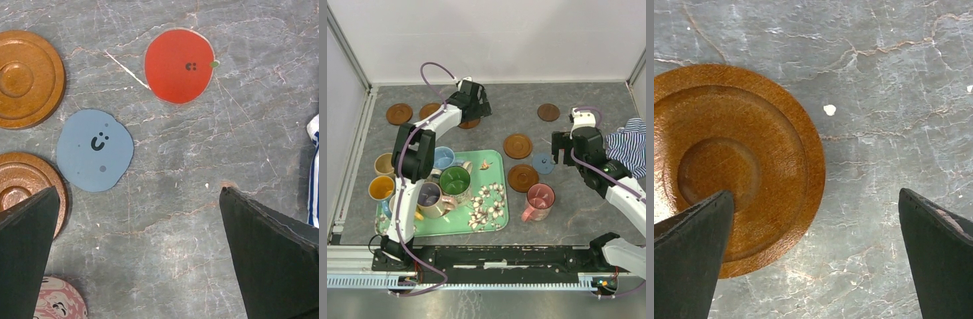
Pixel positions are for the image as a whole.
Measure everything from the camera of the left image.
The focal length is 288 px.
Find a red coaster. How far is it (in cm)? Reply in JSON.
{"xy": [179, 65], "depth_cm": 32.1}
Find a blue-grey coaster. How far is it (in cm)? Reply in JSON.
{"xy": [95, 149], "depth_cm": 31.0}
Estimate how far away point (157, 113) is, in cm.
31.7
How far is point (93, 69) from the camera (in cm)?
32.1
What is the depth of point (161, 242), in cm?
30.4
